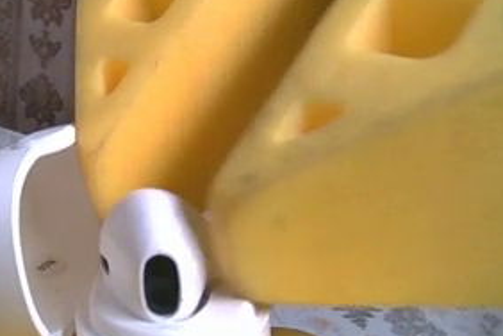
To shift the view from the lid at (9, 233) toward the tiny white earbud at (152, 256), should the camera pan right or left?
Answer:
right
Answer true or false: the lid at (9, 233) is to the left of the tiny white earbud at (152, 256).
Answer:
true
